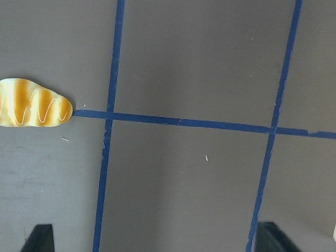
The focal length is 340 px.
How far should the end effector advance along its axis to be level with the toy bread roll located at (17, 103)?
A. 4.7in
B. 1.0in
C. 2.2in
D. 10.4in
D.
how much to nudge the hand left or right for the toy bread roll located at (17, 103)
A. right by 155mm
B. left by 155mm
B.
